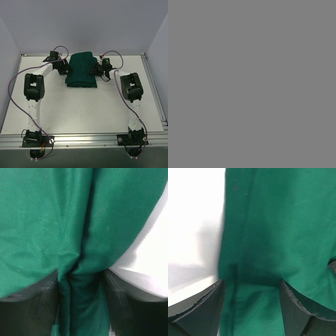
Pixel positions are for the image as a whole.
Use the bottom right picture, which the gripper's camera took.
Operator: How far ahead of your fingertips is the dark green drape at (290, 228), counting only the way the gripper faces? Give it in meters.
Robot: 0.038 m more.
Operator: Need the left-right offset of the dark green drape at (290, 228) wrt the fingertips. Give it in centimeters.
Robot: Looks like 3.4 cm to the right.
